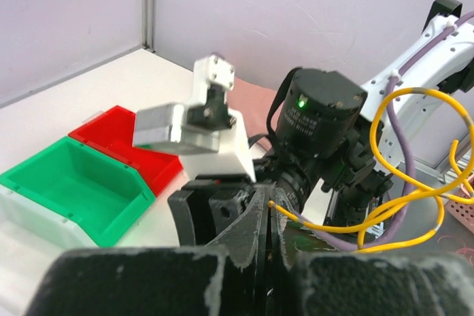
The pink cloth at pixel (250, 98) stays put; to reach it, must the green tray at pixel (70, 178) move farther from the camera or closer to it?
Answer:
farther
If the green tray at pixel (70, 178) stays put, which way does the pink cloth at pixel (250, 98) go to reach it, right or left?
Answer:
left
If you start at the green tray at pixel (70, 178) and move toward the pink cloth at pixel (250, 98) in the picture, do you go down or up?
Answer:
up
